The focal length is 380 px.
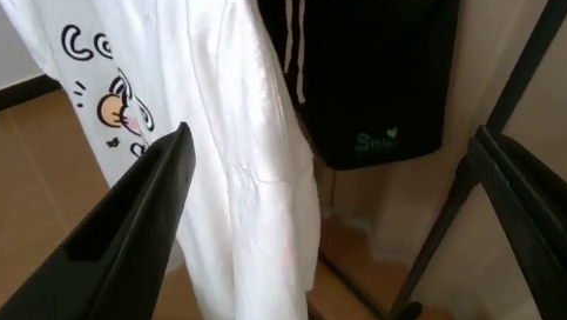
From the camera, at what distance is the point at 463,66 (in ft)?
2.40

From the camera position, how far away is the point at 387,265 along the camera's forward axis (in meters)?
1.23

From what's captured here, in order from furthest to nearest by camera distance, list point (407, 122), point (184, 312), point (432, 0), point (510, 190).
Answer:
point (184, 312) > point (407, 122) > point (432, 0) > point (510, 190)

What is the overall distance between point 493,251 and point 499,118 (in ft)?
1.99

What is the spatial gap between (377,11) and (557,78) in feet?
0.97

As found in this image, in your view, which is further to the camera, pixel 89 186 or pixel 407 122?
pixel 89 186

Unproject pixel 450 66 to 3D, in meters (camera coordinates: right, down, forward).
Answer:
(0.286, -0.159, 0.623)

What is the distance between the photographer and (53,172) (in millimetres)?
1472

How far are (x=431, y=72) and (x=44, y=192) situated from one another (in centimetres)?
139.1

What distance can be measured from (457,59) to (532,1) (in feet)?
0.58

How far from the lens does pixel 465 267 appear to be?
98.6cm

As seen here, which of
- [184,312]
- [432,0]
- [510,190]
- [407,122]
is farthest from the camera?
[184,312]

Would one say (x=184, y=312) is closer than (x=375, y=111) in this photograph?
No

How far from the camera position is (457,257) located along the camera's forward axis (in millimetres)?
991

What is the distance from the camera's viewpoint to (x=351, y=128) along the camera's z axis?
71.7 centimetres

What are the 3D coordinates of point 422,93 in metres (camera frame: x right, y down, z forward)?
(0.248, -0.118, 0.655)

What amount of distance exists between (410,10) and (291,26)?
18.1cm

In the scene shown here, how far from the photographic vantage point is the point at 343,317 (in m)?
1.12

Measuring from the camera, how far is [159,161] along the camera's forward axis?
125 mm

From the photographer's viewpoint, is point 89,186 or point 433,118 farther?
point 89,186

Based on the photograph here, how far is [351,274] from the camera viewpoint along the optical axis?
1.21m

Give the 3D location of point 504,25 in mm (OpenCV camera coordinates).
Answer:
(383, -233, 622)

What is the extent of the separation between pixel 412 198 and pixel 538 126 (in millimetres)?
484
